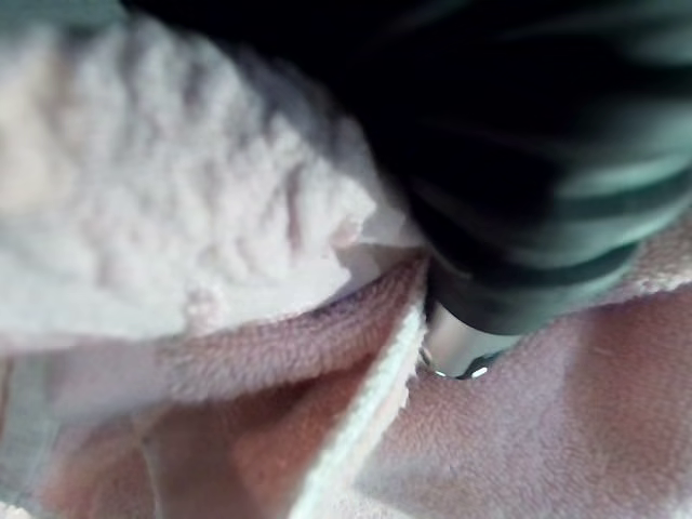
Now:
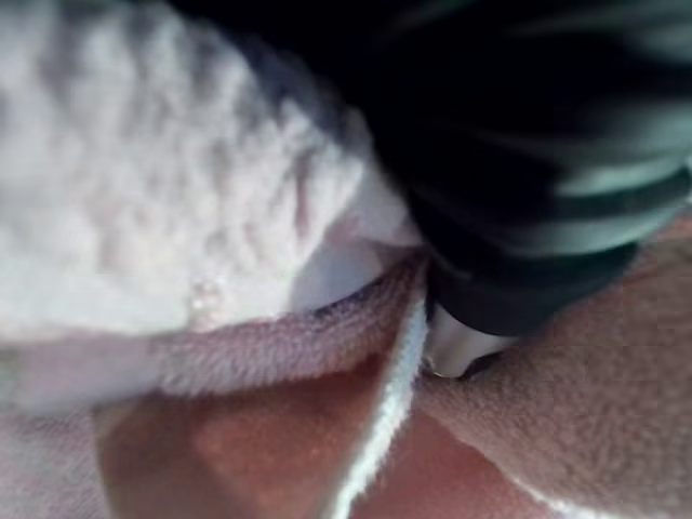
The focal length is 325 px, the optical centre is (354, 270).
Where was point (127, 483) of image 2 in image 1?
out of view
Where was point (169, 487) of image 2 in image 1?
out of view
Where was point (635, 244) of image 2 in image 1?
on the gripper
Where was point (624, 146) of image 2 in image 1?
on the gripper
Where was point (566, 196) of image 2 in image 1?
on the gripper
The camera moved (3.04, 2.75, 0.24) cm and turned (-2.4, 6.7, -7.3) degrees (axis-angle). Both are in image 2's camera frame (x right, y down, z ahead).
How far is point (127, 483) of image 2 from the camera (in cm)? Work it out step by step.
Match in image 1: out of view, so can't triangulate
Estimated depth ≈ 10.1 cm
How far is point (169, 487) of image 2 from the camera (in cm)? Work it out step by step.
Match in image 1: out of view, so can't triangulate
Estimated depth ≈ 9.7 cm
